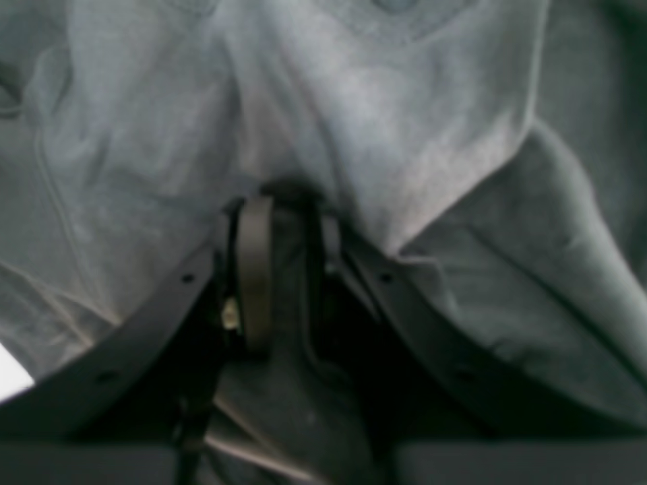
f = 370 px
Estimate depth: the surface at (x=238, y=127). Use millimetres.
108
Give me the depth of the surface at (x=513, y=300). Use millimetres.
100
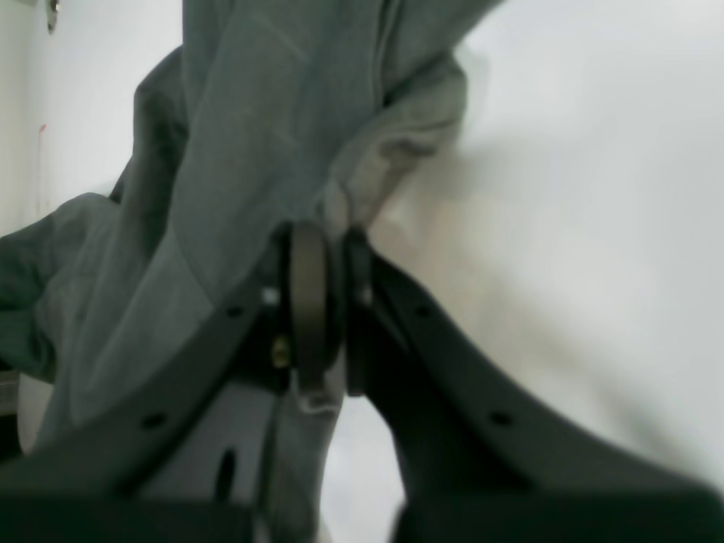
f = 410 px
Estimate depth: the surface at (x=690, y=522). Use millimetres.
41
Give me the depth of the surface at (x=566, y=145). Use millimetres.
110
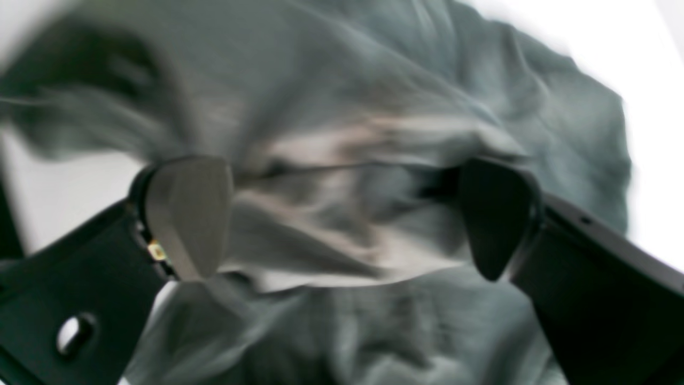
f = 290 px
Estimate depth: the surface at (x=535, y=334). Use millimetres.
219
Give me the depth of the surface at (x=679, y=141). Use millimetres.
296
